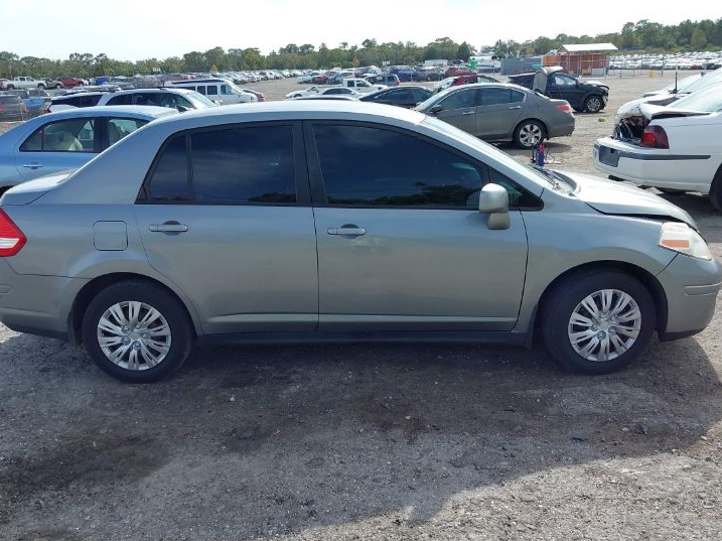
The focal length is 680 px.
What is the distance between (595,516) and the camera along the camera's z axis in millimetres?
3185

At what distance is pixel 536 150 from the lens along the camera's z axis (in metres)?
12.6

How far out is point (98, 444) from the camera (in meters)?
3.95

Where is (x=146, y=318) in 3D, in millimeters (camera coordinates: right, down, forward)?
(-1428, 321, 4528)

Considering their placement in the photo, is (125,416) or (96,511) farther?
(125,416)

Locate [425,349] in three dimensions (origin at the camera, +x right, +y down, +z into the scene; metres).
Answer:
(0.48, 0.58, 5.07)

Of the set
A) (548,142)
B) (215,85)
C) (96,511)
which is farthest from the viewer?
(215,85)

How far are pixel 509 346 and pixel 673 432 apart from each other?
4.56ft

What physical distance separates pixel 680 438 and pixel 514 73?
62.4m

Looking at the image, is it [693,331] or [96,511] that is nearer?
[96,511]

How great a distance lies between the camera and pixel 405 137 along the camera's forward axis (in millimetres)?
4425

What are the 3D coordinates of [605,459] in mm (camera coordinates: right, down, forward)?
(1291, 999, 3631)

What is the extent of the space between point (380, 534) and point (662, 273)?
2519mm

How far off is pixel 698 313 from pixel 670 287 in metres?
0.29

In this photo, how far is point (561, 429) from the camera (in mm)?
3925

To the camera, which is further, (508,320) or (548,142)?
(548,142)

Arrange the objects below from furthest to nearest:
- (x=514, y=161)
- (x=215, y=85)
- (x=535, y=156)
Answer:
1. (x=215, y=85)
2. (x=535, y=156)
3. (x=514, y=161)

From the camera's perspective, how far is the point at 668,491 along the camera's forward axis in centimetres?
336

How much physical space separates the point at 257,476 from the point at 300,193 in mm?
1775

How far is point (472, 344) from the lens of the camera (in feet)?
16.0

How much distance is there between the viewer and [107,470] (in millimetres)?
3680

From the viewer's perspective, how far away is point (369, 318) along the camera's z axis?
448 centimetres

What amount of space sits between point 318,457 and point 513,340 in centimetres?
157
